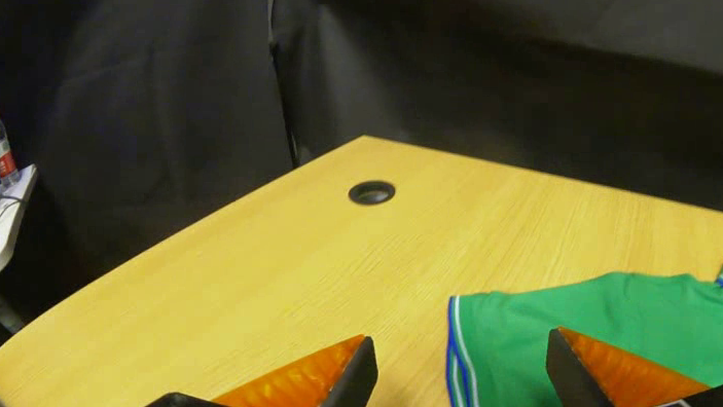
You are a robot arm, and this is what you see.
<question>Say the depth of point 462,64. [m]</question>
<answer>Its depth is about 0.342 m.</answer>
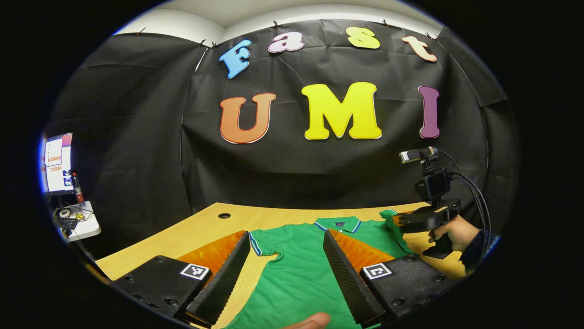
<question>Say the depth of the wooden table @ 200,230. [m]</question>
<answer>Its depth is about 0.388 m.</answer>
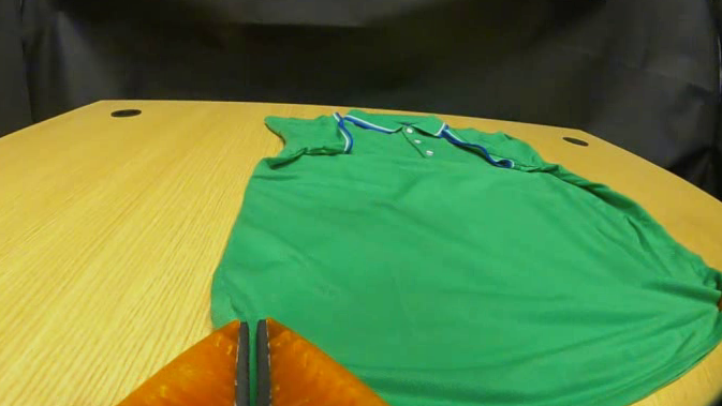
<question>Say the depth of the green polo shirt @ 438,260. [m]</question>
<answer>Its depth is about 0.218 m.</answer>
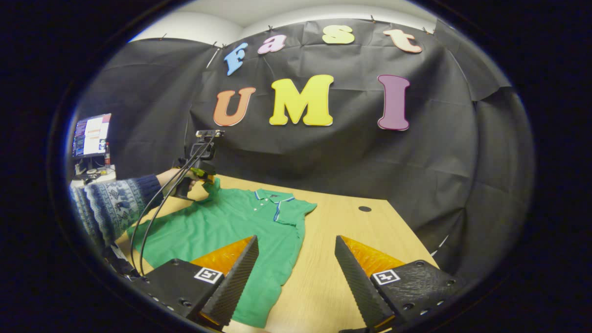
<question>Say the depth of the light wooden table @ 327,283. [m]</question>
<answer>Its depth is about 0.217 m.</answer>
